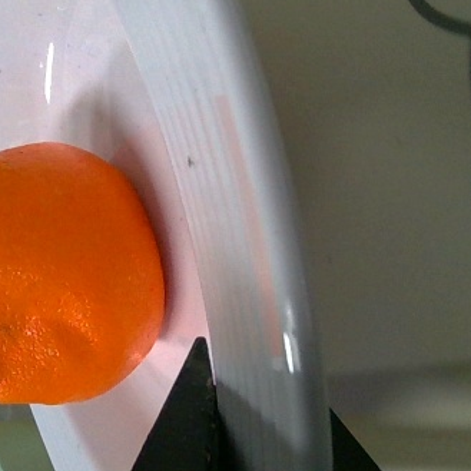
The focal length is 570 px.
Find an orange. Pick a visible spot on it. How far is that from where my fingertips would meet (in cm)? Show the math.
Where the fingertips would meet: at (217, 352), depth ≈ 10.0 cm
Orange: at (36, 277), depth ≈ 12.6 cm
Forward = object depth − fingertip depth = 12.6 − 10.0 = 2.6 cm
Right of the fingertips ≈ -3.8 cm
Down from the fingertips ≈ -1.1 cm
Total distance = √(forward² + right² + down²) = √(2.6² + (-3.8)² + (-1.1)²) = 4.7 cm
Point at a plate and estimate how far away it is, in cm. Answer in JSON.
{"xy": [201, 161], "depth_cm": 6.6}
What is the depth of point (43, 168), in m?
0.138
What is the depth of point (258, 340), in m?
0.065
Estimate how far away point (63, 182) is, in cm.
13.7
